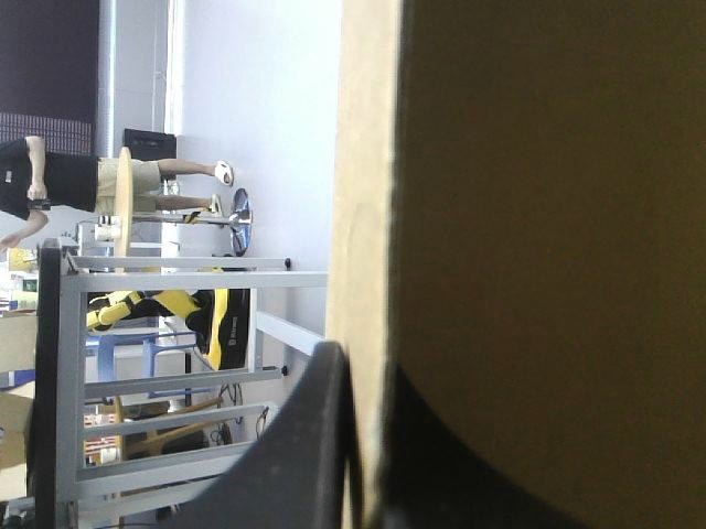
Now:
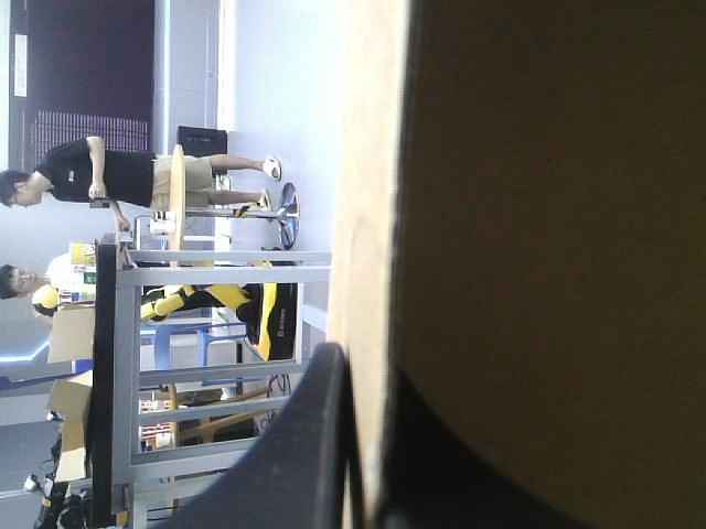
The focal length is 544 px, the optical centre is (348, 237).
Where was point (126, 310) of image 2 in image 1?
[70, 317]
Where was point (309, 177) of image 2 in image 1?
[263, 184]
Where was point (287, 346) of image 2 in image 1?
[239, 355]
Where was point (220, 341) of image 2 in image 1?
[167, 351]
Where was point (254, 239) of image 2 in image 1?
[204, 246]
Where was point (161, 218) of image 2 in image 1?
[106, 223]
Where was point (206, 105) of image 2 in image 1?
[154, 108]
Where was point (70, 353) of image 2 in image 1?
[7, 363]
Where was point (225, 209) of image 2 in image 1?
[174, 215]
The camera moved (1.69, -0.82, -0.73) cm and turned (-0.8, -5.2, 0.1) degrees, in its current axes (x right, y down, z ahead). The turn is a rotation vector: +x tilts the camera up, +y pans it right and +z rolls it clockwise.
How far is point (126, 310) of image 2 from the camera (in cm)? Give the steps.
Match in image 1: (70, 317)
Lens distortion: small
With the camera's turn undone = (70, 317) rotated by (0.8, 5.2, -0.1) degrees = (130, 307)
Disparity in x = 130 - 126 = 4 px, too small to triangulate
Estimated depth ≈ 134.5 cm
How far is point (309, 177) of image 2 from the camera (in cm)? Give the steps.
Match in image 1: (263, 184)
Lens distortion: small
With the camera's turn undone = (263, 184) rotated by (0.8, 5.2, -0.1) degrees = (313, 177)
Disparity in x = 313 - 309 = 4 px, too small to triangulate
Estimated depth ≈ 339.0 cm
